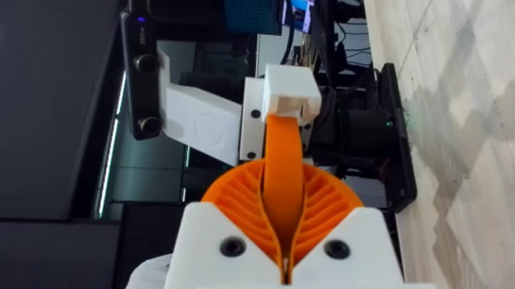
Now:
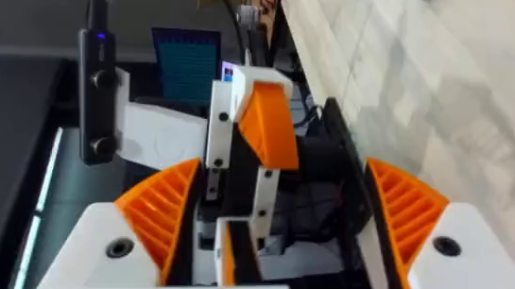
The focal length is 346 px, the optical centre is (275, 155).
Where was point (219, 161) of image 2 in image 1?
[252, 154]
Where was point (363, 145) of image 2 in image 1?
[414, 129]
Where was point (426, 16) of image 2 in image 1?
[508, 7]
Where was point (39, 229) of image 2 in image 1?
[115, 138]
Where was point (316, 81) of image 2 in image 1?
[377, 39]
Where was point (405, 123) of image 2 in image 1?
[461, 123]
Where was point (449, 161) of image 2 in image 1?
[497, 183]
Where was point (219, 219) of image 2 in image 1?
hidden
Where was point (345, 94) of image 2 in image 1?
[404, 64]
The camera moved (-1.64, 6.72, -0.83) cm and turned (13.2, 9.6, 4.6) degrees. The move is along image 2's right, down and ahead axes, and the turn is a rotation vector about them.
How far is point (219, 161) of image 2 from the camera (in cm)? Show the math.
Same point in image 1: (252, 154)
Lens distortion: small
Without the rotation = (252, 154) rotated by (-13.2, -9.6, -4.6) degrees = (194, 241)
Parallax in y = 241 − 161 = 80 px
Pixels from centre = 241 − 155 = 86 px
Depth = (focal length × move down − pixels from centre × move ahead) / parallax = (346 × 6.72 − 86 × (-0.83)) / 80 = (2325.12 − (-71.38)) / 80 = 2396.5 / 80 = 30.0 cm
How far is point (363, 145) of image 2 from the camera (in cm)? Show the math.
Same point in image 1: (414, 129)
Lens distortion: small
Without the rotation = (414, 129) rotated by (-13.2, -9.6, -4.6) degrees = (352, 200)
Parallax in y = 200 − 145 = 55 px
Pixels from centre = 200 − 155 = 45 px
Depth = (focal length × move down − pixels from centre × move ahead) / parallax = (346 × 6.72 − 45 × (-0.83)) / 55 = (2325.12 − (-37.35)) / 55 = 2362.47 / 55 = 43.0 cm
